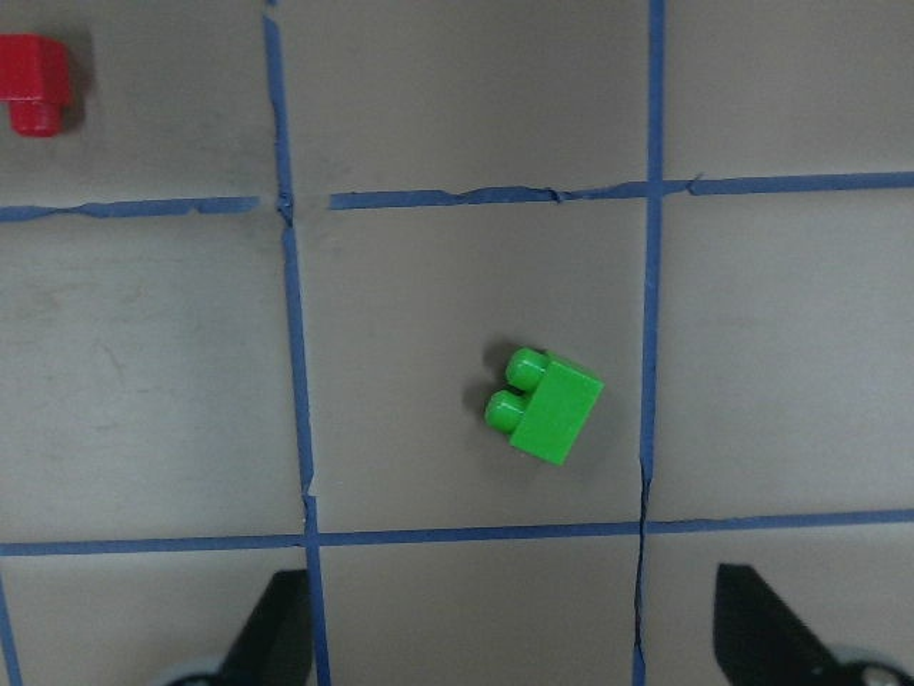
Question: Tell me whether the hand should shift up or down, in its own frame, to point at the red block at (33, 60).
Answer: It's up.

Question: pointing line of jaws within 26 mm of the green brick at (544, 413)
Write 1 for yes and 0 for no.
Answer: 0

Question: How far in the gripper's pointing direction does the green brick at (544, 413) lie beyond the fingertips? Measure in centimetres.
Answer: Close to 26.7 cm.

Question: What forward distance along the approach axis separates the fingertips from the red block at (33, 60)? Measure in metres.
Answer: Approx. 0.243 m.

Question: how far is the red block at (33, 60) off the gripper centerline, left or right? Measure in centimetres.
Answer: From here, 26.2 cm to the left.

